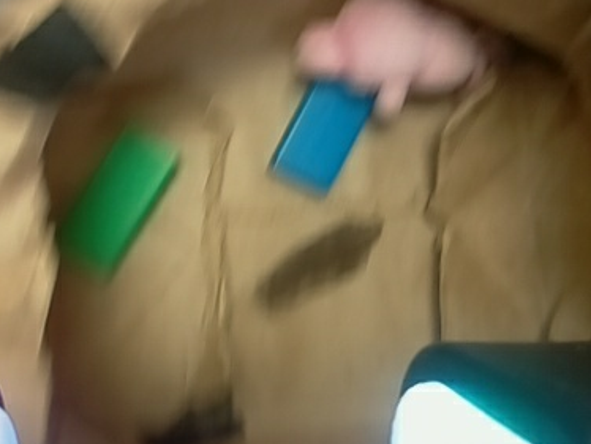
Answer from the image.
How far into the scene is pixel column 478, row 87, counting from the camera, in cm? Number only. 25.1
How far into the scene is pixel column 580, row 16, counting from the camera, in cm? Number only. 19.8
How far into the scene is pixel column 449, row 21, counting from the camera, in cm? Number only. 23.6
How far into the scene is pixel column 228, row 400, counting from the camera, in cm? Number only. 24.5
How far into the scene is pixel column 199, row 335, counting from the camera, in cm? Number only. 24.3
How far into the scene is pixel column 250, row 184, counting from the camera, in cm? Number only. 25.2
